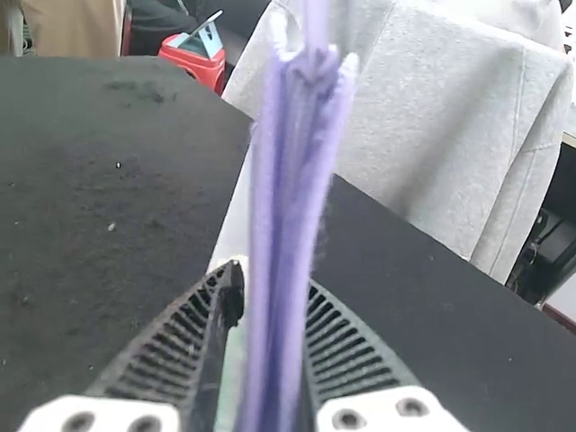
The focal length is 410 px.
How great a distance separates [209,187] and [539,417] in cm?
35.1

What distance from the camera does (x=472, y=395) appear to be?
0.313 m

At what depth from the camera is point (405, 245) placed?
43.5cm

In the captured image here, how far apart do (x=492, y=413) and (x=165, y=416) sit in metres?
0.315

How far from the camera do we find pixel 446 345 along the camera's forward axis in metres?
0.345

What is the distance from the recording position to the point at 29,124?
43.0cm

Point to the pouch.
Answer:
(288,180)

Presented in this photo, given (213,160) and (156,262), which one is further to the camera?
(213,160)

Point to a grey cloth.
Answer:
(432,136)

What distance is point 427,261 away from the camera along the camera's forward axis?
1.384 feet

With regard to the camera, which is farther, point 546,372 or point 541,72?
point 541,72

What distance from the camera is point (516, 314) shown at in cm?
39.4

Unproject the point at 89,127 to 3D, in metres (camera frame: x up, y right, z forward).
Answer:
(0.093, -0.216, 0.454)

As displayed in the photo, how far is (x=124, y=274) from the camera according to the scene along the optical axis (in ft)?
1.043

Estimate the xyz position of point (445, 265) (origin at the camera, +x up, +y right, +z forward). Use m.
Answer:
(-0.057, 0.171, 0.426)

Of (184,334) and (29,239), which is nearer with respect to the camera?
(184,334)

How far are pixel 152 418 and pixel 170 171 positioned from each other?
0.378m

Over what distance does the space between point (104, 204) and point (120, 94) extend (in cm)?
21.8

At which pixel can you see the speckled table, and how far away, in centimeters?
(90, 162), 40.9 centimeters

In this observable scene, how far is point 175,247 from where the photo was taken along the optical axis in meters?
0.352
